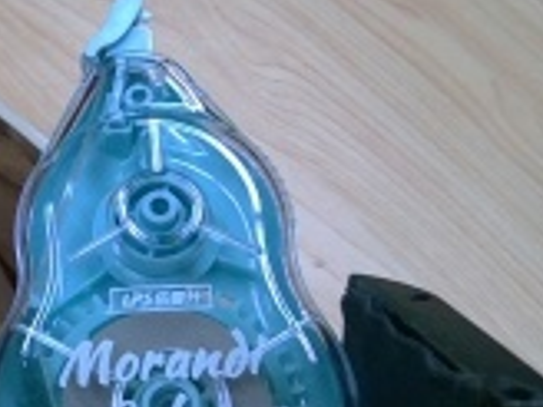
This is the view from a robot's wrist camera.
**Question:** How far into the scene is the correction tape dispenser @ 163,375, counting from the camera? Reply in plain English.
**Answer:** 3.2 inches from the camera.

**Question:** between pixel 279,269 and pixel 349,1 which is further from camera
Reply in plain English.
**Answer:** That's pixel 349,1.

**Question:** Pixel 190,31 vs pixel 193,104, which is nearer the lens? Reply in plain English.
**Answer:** The nearer one is pixel 193,104.

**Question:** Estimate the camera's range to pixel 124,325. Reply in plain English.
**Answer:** Roughly 3.3 inches from the viewpoint.

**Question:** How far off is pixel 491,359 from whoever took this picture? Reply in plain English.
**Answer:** I'd estimate 3.2 inches.

